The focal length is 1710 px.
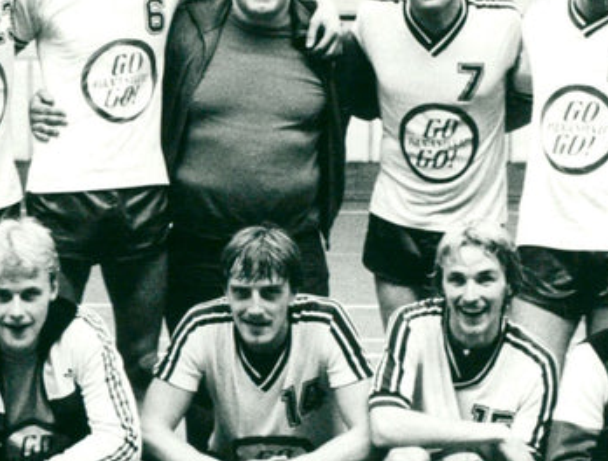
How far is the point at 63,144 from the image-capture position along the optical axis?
470 cm

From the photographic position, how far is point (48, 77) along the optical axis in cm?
477

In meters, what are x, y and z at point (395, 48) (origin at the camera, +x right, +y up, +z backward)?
(0.25, 0.49, -4.71)

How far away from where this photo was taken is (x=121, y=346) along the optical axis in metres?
4.82

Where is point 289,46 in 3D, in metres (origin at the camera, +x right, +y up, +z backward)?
(-0.04, 0.50, -4.71)

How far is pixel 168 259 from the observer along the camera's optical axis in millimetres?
4798

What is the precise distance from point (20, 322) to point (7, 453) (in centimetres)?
33

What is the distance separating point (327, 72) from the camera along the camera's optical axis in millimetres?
4714

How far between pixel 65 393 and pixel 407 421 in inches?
32.7

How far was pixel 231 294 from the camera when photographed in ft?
13.8

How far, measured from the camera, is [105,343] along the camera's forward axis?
13.5 feet

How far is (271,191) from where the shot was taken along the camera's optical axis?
4.62 m

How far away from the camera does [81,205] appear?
4.68m

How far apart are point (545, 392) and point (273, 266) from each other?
727 millimetres

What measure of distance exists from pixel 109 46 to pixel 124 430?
117 centimetres

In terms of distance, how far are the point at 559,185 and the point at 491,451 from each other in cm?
80

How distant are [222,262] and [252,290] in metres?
0.18

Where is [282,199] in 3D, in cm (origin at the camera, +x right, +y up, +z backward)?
(-6, 8, -463)
